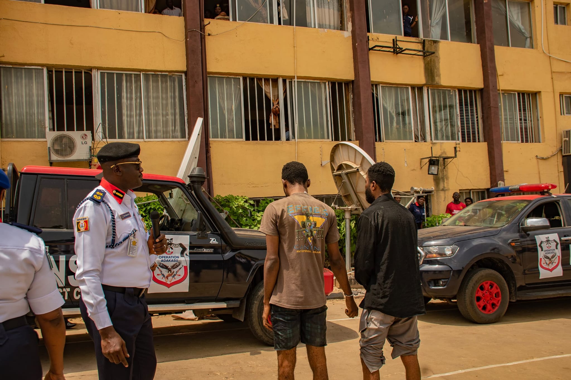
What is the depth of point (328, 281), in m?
5.80
